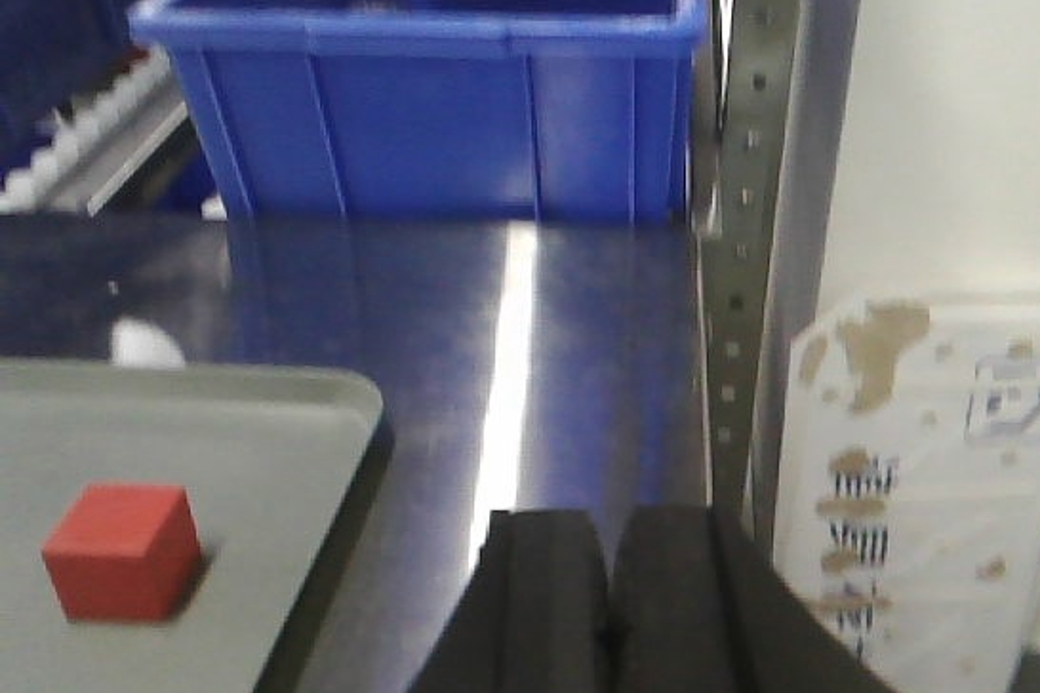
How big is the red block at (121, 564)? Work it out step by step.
Real span ~ 4.7 cm
Edges: (121, 484), (121, 619)
Apparent span = 619 - 484 = 135 px
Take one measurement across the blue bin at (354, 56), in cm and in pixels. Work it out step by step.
Real span ~ 31.7 cm
Edges: (172, 56), (692, 56)
Apparent span = 692 - 172 = 520 px
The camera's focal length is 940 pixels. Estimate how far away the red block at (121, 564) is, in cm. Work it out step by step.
Depth = focal length * real span / apparent span = 940 * 4.7 / 135 = 32.7 cm
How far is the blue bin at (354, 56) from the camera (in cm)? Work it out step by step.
Depth = focal length * real span / apparent span = 940 * 31.7 / 520 = 57.3 cm
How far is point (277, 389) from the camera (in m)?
0.442
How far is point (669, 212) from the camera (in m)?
0.639
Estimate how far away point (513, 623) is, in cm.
9.4
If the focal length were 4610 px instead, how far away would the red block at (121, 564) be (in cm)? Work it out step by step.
Depth = focal length * real span / apparent span = 4610 * 4.7 / 135 = 160.5 cm
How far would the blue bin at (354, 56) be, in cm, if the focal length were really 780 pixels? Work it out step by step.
Depth = focal length * real span / apparent span = 780 * 31.7 / 520 = 47.5 cm
